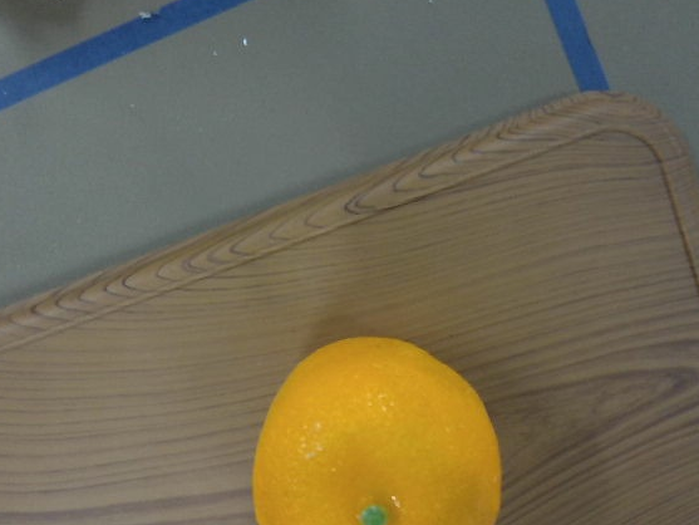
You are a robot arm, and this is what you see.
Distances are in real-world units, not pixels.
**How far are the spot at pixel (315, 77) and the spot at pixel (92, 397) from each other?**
roughly 13.7 centimeters

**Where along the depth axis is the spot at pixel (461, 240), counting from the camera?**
It's roughly 19.8 centimeters from the lens.

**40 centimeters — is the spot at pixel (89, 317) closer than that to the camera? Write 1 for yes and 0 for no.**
1

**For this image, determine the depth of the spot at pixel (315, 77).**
I'd say 20.7 centimeters.

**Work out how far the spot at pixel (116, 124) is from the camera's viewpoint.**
It's about 20.8 centimeters away.

